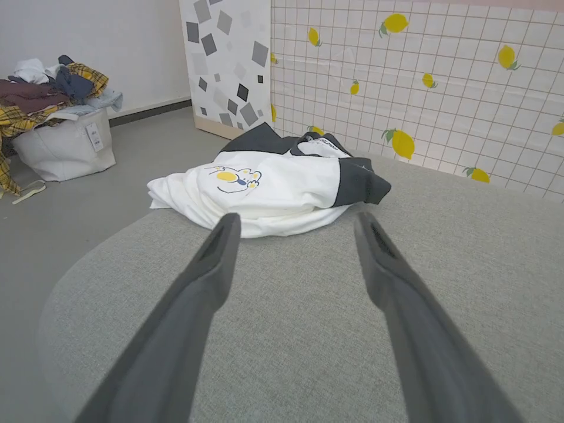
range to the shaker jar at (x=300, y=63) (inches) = no shaker jar visible
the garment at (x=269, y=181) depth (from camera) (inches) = 13.3
